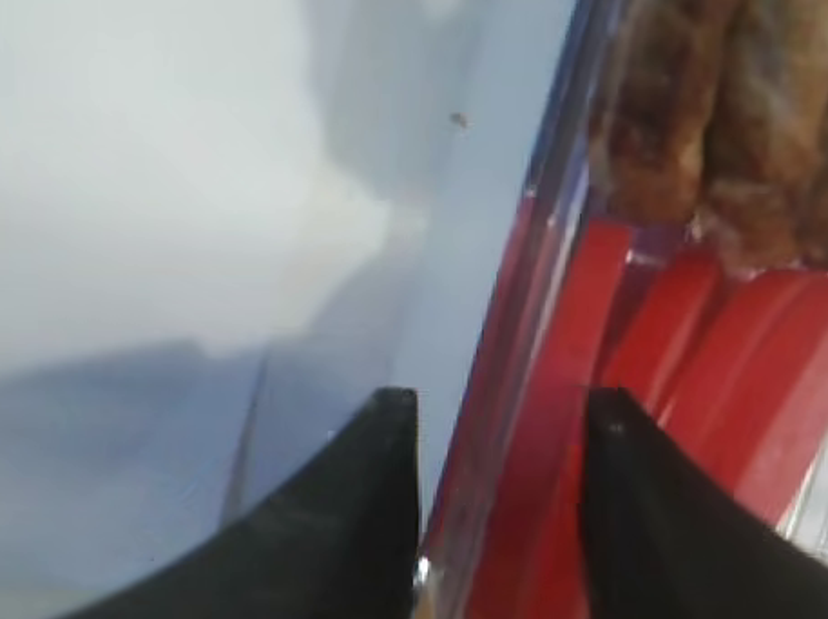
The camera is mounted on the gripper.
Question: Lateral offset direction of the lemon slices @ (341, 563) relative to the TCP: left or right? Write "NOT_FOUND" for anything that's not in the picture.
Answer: NOT_FOUND

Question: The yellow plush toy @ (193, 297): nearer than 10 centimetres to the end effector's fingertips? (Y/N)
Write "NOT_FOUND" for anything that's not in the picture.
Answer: NOT_FOUND

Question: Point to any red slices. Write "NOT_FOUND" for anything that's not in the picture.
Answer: (718, 366)

